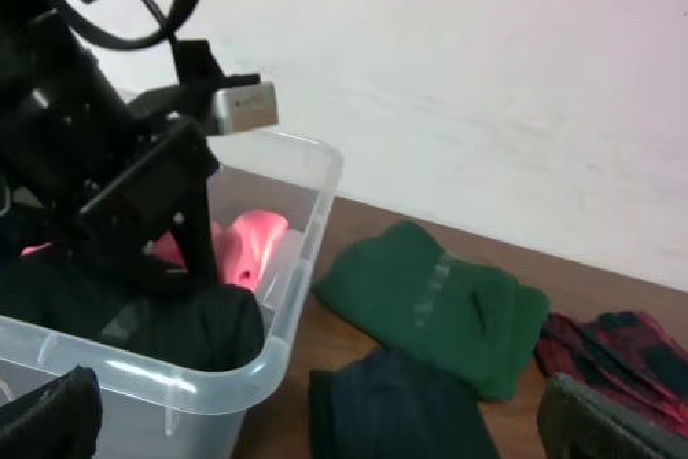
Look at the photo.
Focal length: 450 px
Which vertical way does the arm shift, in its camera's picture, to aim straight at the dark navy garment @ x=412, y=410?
The answer is down.

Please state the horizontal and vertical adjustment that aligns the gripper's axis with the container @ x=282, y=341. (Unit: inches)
Go 0.5 inches left and 1.1 inches down.

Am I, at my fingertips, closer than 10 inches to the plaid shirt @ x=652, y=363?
no

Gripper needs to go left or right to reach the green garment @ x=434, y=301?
The answer is right.

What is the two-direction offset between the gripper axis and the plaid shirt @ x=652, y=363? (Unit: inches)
It's 11.3 inches right and 7.1 inches down.

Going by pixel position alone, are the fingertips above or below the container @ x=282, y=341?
The fingertips appear below the container @ x=282, y=341 in the frame.

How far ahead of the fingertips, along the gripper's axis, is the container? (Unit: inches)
Around 2.3 inches to go.

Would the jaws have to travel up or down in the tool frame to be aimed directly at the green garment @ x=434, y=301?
Go down.

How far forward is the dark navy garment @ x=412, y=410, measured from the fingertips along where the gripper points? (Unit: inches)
5.1 inches or so.

